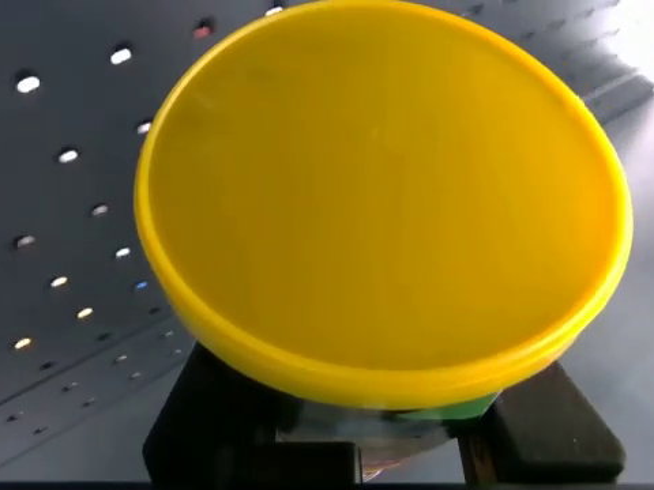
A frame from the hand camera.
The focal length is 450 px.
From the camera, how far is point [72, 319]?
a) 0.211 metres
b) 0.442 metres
a
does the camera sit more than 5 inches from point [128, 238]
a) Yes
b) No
a
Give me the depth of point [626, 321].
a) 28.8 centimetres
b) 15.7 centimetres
a
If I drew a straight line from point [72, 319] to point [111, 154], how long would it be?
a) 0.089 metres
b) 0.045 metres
a
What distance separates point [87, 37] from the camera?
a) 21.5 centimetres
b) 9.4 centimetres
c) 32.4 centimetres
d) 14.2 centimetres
d
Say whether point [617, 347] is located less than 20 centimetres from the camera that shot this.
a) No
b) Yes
a
